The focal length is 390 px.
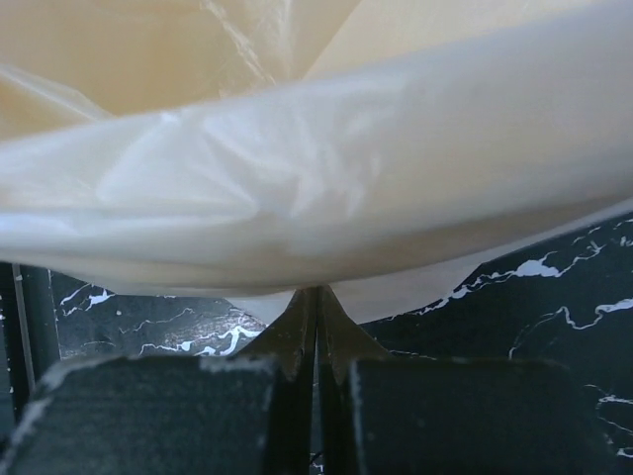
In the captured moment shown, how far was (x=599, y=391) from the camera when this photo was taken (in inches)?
9.89

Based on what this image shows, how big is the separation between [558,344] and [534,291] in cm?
3.8

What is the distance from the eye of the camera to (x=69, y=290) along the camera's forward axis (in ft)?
0.99

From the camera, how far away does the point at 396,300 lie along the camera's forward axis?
26.5 cm

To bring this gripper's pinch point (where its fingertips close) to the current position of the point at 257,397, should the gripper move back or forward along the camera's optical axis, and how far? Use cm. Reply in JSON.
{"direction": "back", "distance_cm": 11.4}

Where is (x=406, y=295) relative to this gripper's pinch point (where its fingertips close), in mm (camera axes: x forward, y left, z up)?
(116, -61, -17)

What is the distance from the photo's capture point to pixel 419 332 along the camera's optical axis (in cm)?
26.8

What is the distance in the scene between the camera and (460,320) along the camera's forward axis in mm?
266

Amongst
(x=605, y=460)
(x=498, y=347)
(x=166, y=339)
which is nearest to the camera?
(x=605, y=460)

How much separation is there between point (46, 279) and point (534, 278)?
367mm

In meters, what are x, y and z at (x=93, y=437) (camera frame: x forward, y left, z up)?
(0.030, 0.018, -0.015)

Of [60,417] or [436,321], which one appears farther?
[436,321]

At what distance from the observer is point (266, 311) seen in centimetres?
27.7

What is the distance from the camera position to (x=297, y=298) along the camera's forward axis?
12.4 centimetres

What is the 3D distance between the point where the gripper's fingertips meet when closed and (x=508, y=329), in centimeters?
17.6

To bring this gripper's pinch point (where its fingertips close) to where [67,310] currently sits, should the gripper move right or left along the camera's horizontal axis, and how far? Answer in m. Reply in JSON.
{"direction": "left", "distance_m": 0.196}

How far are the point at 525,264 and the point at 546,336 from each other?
0.05m

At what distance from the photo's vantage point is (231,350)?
0.28 metres

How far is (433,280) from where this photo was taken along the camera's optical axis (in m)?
0.26

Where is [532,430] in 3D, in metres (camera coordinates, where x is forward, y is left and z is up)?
(0.030, -0.017, -0.015)

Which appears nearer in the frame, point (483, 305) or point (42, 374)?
point (483, 305)

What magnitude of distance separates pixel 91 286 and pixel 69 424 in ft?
1.02

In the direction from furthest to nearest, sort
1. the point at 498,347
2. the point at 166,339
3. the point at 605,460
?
1. the point at 166,339
2. the point at 498,347
3. the point at 605,460

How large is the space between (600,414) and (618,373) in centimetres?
2.9

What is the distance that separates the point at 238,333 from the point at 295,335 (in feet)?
0.67

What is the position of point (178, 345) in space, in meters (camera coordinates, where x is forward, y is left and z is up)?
(0.287, 0.105, -0.077)

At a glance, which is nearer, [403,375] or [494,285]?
[403,375]
